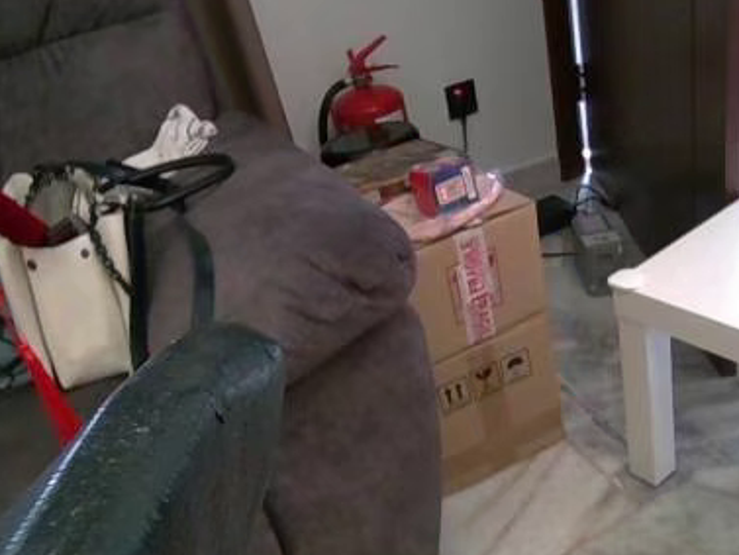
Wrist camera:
Looking at this photo, is pixel (85, 371) farther from the camera than pixel (426, 246)? Return JSON. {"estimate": false}
What's the z-distance of pixel (496, 432) from the camera? Give it in m. A rough figure will do. Return JSON. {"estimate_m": 1.18}
Pixel (85, 371) to pixel (336, 403), how far? Give it in m. A rough figure will do. Return JSON. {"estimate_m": 0.27}
What depth would a depth sensor at the camera report for pixel (389, 506)? Give it in m. A rough figure will do. Return JSON. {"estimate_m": 0.90}
how far between pixel (363, 281) and pixel (426, 246)
Give it in m. A rough figure will do. Return JSON. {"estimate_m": 0.27}
For the log: distance between pixel (389, 506) and pixel (173, 287)? Give it in m. A rough figure will do. Return JSON. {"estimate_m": 0.34}
In this photo, does pixel (336, 403) lie less than 0.4 m from the point the shot was taken from? Return JSON. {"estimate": false}
